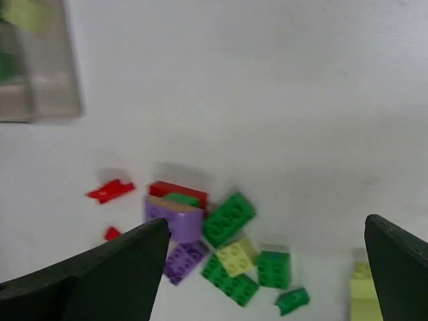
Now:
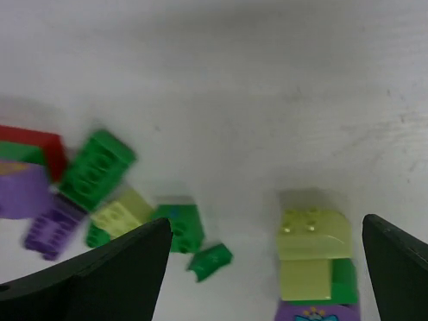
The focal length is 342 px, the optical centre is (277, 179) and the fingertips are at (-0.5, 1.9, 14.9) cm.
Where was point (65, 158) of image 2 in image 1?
[207, 209]
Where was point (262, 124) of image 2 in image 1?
[346, 197]
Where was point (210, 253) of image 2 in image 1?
[294, 293]
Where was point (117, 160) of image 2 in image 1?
[244, 213]
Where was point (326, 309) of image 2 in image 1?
out of view
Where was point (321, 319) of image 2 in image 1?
out of view
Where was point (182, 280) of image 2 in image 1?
[268, 313]
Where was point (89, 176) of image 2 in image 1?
[221, 223]
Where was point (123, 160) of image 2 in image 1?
[249, 213]
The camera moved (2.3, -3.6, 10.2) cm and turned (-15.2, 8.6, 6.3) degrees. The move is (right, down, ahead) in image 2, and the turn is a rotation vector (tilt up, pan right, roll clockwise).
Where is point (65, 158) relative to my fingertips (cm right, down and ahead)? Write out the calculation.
Same point in image 1: (207, 209)
Lens distortion: small
Without the rotation = (207, 209) rotated by (15.2, -8.6, -6.3) degrees = (149, 128)
Disparity in x = 149 - 65 = 84 px
Pixels from centre = 149 - 277 = -128 px
Depth = (focal length * move right - pixels from centre * move ahead) / disparity = (342 * 2.3 - (-128) * 10.2) / 84 = (786.6 - (-1305.6)) / 84 = 2092.2 / 84 = 24.9 cm
Right of the camera ~ -15.6 cm
Down from the camera ~ -1.6 cm
From the fingertips = (right, down, depth) - fingertips = (-15.6, -1.6, 24.9) - (-0.5, 1.9, 14.9) = (-15.1, -3.5, 10.0) cm
Would closing now pinch that exact spot? no
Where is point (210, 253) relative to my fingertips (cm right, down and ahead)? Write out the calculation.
Same point in image 1: (294, 293)
Lens distortion: small
Without the rotation = (294, 293) rotated by (15.2, -8.6, -6.3) degrees = (250, 199)
Disparity in y = 199 - 253 = -54 px
Pixels from centre = 199 - 179 = 20 px
Depth = (focal length * move down - pixels from centre * move ahead) / disparity = (342 * (-3.6) - 20 * 10.2) / (-54) = (-1231.2 - 204) / (-54) = -1435.2 / (-54) = 26.6 cm
Right of the camera = (x - centre x) * depth / focal length = (210 - 277) * 26.6 / 342 = -5.2 cm
Down from the camera = (y - centre y) * depth / focal length = (253 - 179) * 26.6 / 342 = 5.8 cm
From the fingertips = (right, down, depth) - fingertips = (-5.2, 5.8, 26.6) - (-0.5, 1.9, 14.9) = (-4.7, 3.9, 11.7) cm
Would closing now pinch that exact spot? no
